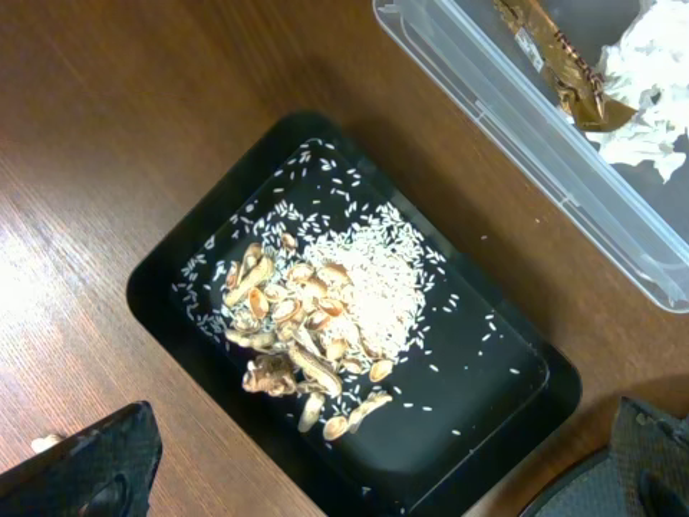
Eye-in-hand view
which one closer to camera, point (x=431, y=224) or point (x=226, y=478)? Tell me briefly.
=> The nearer one is point (x=431, y=224).
Compare the depth of the brown-gold wrapper near (x=559, y=65) and point (x=237, y=277). Which is farther? Tell me briefly.
=> Point (x=237, y=277) is deeper.
Need depth of point (x=678, y=177) from the camera. No need to be exact. Tell me briefly.
=> About 12 inches.
Work out which of point (x=576, y=404) and point (x=5, y=399) is closer to the camera. Tell me briefly.
=> point (x=576, y=404)
What is the true 3D distance from point (x=678, y=177) to the brown-gold wrapper near (x=559, y=65)? No need to be exact. Tell me briefly.
=> My estimate is 5 inches.
Please report the distance between the lens and point (x=310, y=267). No need to be exact. Tell me briefly.
=> Roughly 14 inches.
